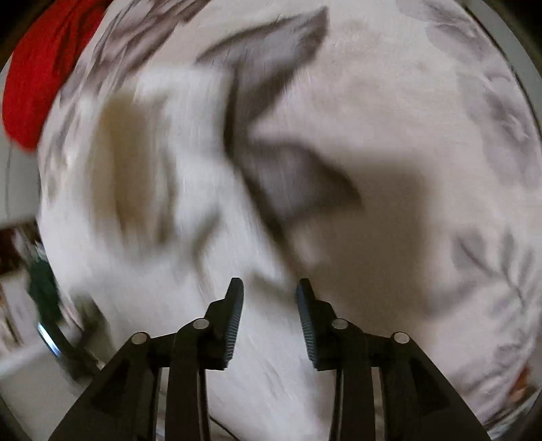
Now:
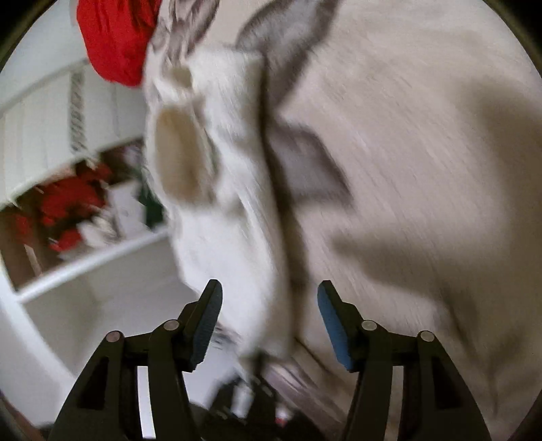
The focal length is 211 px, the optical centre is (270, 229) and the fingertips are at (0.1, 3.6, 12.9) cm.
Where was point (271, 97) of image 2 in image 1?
[242, 116]
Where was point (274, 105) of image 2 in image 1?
[247, 123]
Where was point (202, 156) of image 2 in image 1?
[152, 177]
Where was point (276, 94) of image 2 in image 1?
[249, 112]
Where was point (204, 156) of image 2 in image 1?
[155, 178]
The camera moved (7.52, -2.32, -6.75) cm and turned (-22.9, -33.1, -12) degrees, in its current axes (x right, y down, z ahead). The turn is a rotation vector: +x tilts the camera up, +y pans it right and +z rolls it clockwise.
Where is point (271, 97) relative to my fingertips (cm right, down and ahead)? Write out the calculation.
In image 1: (242, 116)
Lens distortion: large, but it has little effect on this depth
Without the rotation = (242, 116) rotated by (22.9, 33.1, 12) degrees = (446, -62)
Disparity in x = 446 - 271 = 175 px
Pixels from centre = 446 - 270 = 176 px
Depth = (focal length * move right - pixels from centre * move ahead) / disparity = (211 * 7.52 - 176 * (-6.75)) / 175 = (1586.72 - (-1188)) / 175 = 2774.72 / 175 = 15.9 cm
Right of the camera ~ 0.1 cm
Down from the camera ~ -11.5 cm
From the fingertips = (right, down, depth) - fingertips = (0.1, -11.5, 15.9) - (0.1, 3.6, 12.9) = (0.0, -15.1, 3.0) cm
Between the fingers? no
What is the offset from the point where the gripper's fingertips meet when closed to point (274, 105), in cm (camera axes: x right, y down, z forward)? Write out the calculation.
In image 1: (247, 123)
Lens distortion: large, but it has little effect on this depth
Without the rotation = (247, 123) rotated by (22.9, 33.1, 12) degrees = (451, -48)
Disparity in x = 451 - 274 = 177 px
Pixels from centre = 451 - 270 = 181 px
Depth = (focal length * move right - pixels from centre * move ahead) / disparity = (211 * 7.52 - 181 * (-6.75)) / 177 = (1586.72 - (-1221.75)) / 177 = 2808.47 / 177 = 15.9 cm
Right of the camera ~ 0.4 cm
Down from the camera ~ -10.6 cm
From the fingertips = (right, down, depth) - fingertips = (0.4, -10.6, 15.9) - (0.1, 3.6, 12.9) = (0.3, -14.2, 3.0) cm
Between the fingers? no
